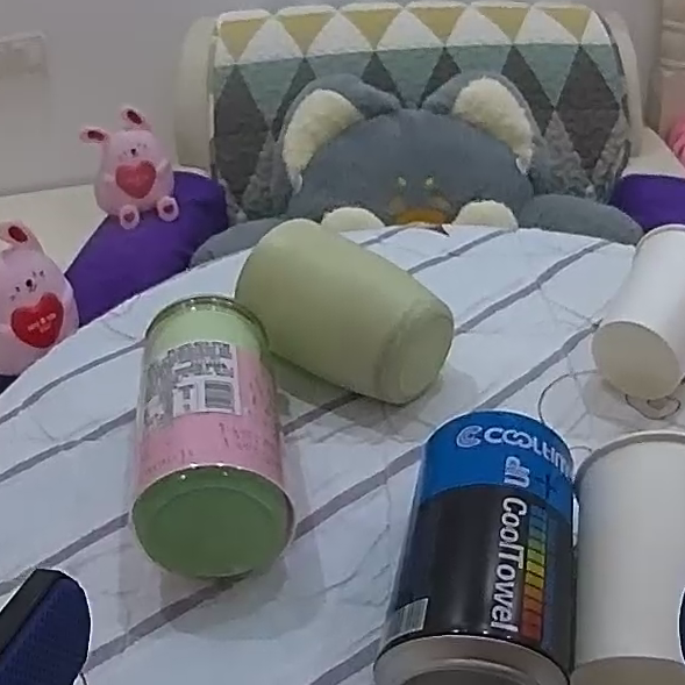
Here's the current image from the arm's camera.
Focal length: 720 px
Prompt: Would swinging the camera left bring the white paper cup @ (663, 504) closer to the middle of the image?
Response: No.

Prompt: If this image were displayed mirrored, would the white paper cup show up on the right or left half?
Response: Left.

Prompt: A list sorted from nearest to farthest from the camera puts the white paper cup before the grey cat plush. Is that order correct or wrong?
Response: Correct.

